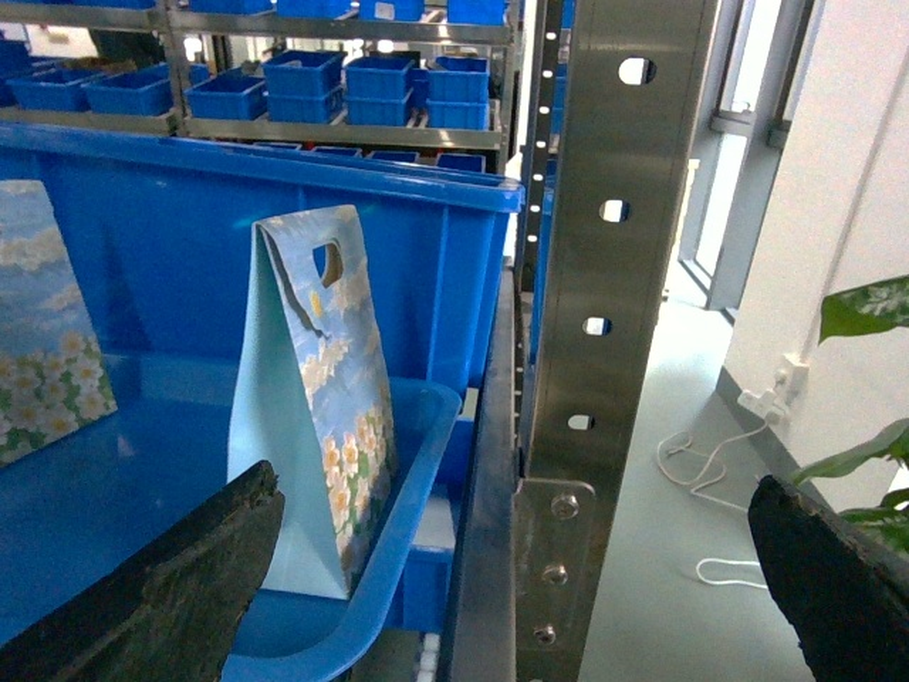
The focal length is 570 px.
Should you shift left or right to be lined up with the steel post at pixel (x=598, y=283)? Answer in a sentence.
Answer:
The answer is right.
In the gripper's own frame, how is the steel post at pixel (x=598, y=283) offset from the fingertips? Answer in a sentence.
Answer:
Measured from the fingertips in the gripper's frame, the steel post at pixel (x=598, y=283) lies 0.04 metres right, 0.02 metres down and 0.14 metres forward.
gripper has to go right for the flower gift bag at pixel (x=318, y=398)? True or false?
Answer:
false
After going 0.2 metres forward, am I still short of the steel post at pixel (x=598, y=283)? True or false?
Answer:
false
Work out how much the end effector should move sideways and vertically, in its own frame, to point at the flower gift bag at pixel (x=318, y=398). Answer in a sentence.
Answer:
In the tool frame, pointing the fingers straight at the flower gift bag at pixel (x=318, y=398) calls for a shift of 0.07 metres left and 0.06 metres down.
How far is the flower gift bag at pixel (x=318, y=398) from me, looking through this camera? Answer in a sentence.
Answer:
The flower gift bag at pixel (x=318, y=398) sits about 0.23 metres away.
